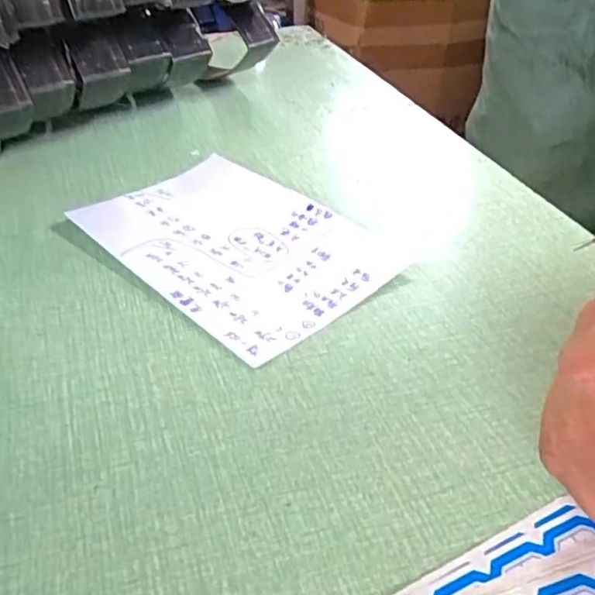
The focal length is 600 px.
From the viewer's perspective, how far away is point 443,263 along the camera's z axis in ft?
0.950

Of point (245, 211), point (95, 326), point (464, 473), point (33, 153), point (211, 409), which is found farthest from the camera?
point (33, 153)

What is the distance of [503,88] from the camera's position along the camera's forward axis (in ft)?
3.931

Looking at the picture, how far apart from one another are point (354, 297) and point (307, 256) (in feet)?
0.119

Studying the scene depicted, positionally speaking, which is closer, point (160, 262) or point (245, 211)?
point (160, 262)

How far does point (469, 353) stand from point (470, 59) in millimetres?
1407

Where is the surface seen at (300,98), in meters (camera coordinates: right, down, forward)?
(0.002, -0.156, 0.473)

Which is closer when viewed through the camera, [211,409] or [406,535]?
[406,535]

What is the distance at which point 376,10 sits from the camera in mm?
1350

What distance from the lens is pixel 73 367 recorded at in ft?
0.766

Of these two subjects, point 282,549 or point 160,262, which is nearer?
point 282,549

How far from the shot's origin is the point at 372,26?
1.367 m

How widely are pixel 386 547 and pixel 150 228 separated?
0.659ft

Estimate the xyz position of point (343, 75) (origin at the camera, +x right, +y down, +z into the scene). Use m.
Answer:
(0.040, -0.191, 0.519)

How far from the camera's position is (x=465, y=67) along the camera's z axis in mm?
1465

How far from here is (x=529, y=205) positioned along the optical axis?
13.09 inches

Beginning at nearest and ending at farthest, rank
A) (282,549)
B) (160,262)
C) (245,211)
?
1. (282,549)
2. (160,262)
3. (245,211)

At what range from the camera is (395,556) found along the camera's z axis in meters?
0.171

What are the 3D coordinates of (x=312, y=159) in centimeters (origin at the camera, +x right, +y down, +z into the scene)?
(1.0, -8.7, 38.3)

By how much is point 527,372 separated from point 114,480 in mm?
154

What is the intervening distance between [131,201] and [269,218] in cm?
7.9

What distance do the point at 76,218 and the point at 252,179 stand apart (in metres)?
0.098

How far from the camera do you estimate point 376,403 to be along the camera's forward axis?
0.219m
